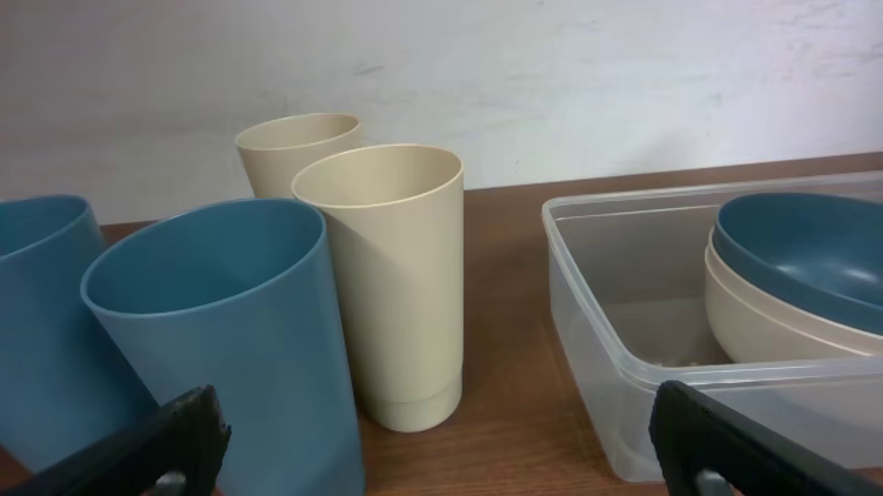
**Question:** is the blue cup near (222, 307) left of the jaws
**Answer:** Yes.

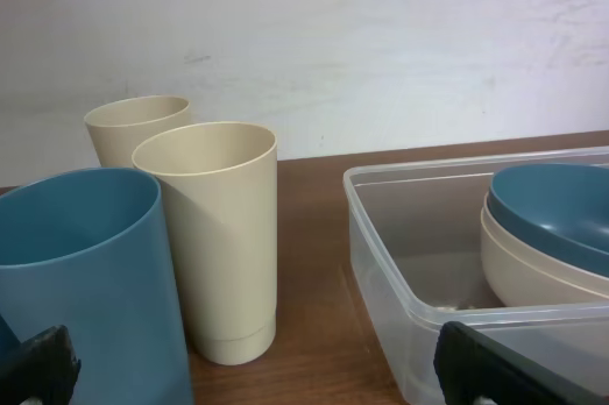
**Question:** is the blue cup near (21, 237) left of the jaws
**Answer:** Yes.

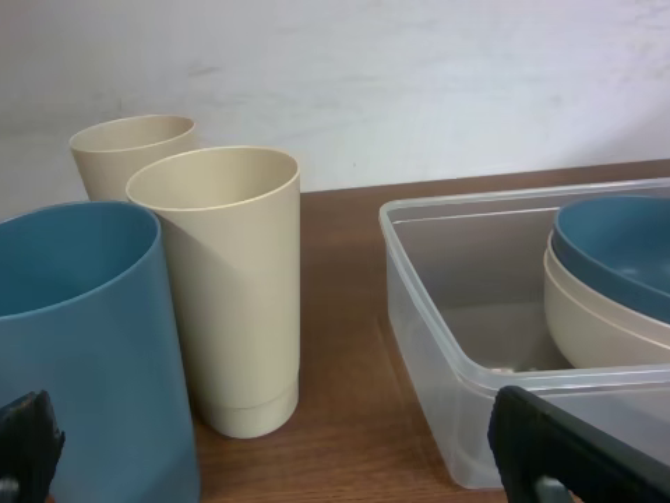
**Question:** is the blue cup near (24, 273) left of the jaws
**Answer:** Yes.

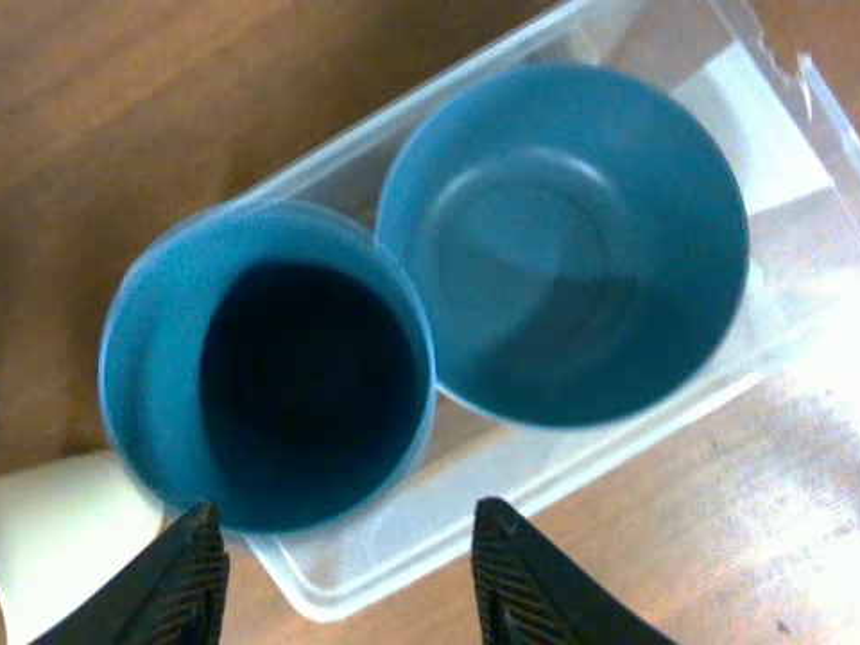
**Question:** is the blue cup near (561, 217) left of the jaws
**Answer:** No.

